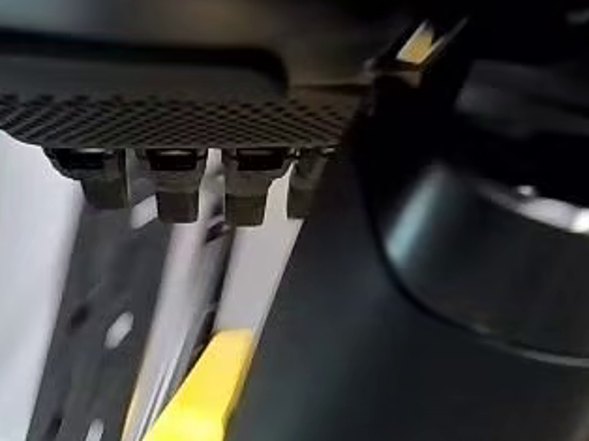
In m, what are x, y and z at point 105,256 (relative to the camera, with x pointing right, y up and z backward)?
(-0.101, -0.020, -0.295)

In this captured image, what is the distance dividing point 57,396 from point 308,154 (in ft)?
0.83

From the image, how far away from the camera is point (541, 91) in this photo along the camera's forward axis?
0.07m

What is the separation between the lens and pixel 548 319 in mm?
70

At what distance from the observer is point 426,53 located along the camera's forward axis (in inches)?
2.69

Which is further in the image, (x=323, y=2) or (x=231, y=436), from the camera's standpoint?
(x=231, y=436)

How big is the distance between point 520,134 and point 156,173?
0.250 ft

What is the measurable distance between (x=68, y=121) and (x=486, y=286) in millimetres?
64

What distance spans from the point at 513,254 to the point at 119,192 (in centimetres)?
9.3

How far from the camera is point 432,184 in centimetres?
6.8

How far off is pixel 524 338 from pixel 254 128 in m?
0.05

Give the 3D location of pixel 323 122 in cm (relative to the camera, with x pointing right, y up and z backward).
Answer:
(0.4, 1.4, -8.6)

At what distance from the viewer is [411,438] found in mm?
77

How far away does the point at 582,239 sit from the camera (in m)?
0.07

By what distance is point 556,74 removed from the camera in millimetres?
69

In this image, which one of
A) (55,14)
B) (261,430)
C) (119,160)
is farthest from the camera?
(119,160)

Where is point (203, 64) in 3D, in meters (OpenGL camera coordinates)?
(-0.010, 0.017, -0.063)

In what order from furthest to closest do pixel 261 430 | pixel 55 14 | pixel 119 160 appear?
pixel 119 160 → pixel 261 430 → pixel 55 14

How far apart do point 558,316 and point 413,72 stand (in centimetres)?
3.3

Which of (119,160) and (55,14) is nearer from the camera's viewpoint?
(55,14)

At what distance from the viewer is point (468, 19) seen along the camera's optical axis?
0.07 m

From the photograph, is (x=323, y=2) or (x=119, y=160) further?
(x=119, y=160)

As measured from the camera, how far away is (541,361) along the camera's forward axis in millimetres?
72
